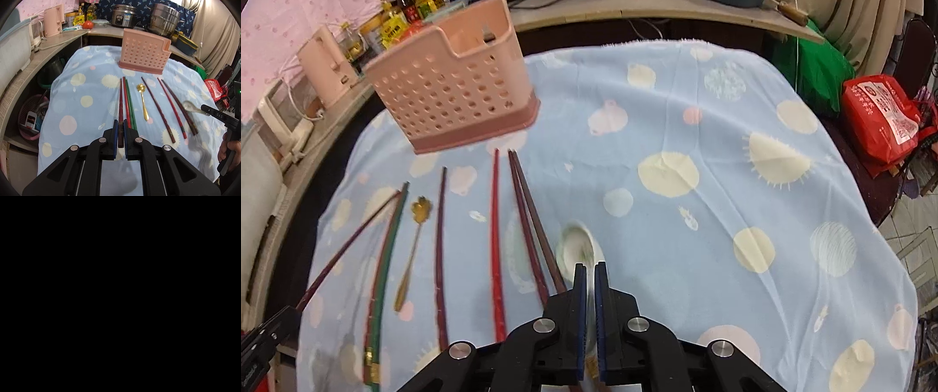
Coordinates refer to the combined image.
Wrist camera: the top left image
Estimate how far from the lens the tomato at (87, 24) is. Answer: Roughly 546 millimetres from the viewpoint.
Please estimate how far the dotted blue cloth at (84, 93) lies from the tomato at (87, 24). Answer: It comes to 682 millimetres.
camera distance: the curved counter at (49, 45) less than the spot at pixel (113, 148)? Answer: No.
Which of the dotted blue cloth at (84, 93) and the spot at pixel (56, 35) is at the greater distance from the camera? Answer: the spot at pixel (56, 35)
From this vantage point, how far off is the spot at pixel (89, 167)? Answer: 42 millimetres.
